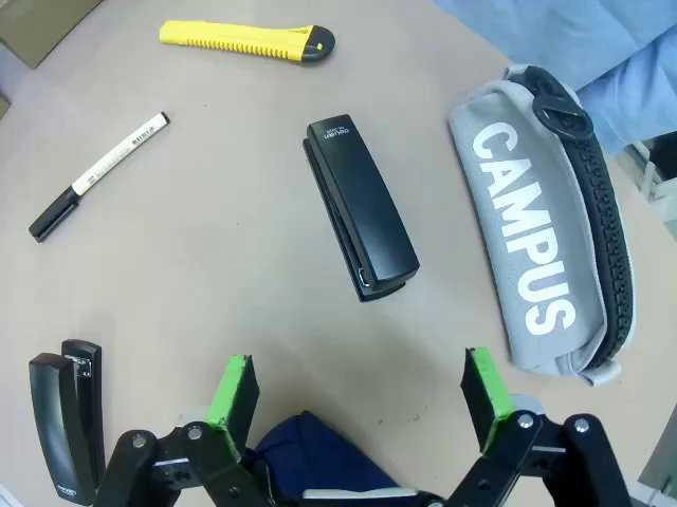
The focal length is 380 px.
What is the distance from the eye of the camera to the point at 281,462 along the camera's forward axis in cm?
20.8

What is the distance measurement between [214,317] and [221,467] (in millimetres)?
172

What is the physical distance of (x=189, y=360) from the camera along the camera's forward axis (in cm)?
23.7

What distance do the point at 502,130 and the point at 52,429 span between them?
363 mm

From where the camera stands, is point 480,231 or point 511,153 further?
point 480,231

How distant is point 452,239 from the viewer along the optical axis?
0.27m

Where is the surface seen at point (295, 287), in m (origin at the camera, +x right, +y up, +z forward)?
(-0.029, -0.018, 0.251)

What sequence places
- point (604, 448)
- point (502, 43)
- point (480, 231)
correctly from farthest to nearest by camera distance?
point (502, 43), point (480, 231), point (604, 448)

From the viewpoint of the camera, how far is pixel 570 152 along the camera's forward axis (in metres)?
0.18

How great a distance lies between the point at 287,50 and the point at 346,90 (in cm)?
5.6

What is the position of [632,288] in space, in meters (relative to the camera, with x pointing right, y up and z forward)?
(0.173, -0.017, 0.179)

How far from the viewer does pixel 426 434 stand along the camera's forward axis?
25.1 centimetres

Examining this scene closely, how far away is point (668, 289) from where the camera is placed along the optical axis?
0.985ft

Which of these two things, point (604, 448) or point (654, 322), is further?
point (654, 322)

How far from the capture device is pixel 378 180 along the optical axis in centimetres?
22.2

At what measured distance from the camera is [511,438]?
3.23 inches

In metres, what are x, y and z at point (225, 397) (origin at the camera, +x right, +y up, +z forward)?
(-0.035, -0.042, 0.108)

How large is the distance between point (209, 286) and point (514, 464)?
21.5cm

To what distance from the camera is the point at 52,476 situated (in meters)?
0.18

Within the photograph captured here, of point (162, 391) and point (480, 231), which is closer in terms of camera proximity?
point (162, 391)

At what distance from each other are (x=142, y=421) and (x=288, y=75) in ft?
0.92

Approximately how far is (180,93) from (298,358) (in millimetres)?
217

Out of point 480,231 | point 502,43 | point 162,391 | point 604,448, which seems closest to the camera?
point 604,448
